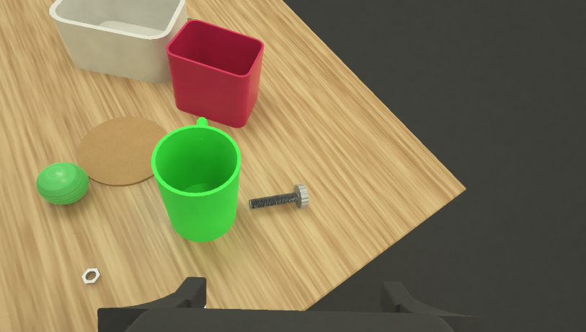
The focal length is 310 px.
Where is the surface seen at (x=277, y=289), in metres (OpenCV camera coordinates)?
(-0.016, 0.127, 0.316)

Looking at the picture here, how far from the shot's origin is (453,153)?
1396 millimetres

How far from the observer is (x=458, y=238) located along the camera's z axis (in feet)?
3.80

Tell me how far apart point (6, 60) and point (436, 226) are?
4.090 feet

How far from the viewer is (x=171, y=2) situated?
0.45m

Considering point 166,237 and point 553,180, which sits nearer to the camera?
point 166,237

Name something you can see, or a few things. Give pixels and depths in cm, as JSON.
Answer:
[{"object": "mug", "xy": [198, 172], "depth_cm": 33.9}, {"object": "bolt", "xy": [282, 199], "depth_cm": 35.2}, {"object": "bin", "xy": [210, 83], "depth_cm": 36.3}, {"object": "ball", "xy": [62, 182], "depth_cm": 29.5}, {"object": "coaster", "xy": [120, 151], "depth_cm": 36.3}, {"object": "nut", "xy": [89, 273], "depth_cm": 28.9}]

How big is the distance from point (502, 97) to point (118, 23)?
1.89m

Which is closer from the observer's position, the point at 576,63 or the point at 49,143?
the point at 49,143

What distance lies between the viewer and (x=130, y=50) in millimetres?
392

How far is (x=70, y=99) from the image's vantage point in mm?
393

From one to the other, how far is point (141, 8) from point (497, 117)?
1.72 m

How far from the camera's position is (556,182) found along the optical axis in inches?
55.90

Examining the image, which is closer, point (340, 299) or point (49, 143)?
point (49, 143)

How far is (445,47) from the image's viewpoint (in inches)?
73.65

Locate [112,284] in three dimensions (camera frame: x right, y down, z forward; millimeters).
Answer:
(-169, 112, 291)

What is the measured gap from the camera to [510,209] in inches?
50.44

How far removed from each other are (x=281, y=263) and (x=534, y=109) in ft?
6.45
